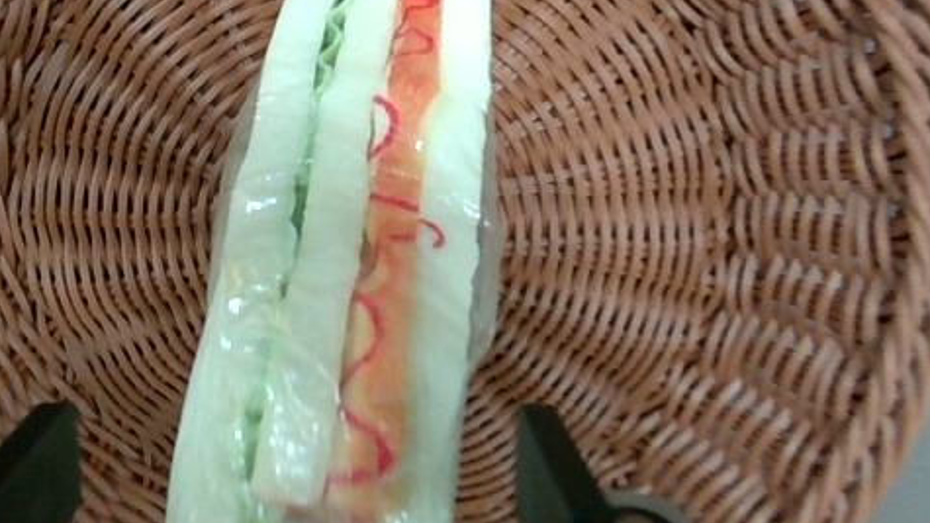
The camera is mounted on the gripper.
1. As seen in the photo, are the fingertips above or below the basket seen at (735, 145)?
In the photo, the fingertips are below the basket seen at (735, 145).
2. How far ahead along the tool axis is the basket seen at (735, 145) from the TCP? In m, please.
0.064 m ahead.
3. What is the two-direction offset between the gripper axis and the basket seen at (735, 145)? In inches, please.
The gripper should go 4.8 in to the right and 2.0 in up.
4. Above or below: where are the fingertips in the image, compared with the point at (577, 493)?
In the image, the fingertips are above the point at (577, 493).
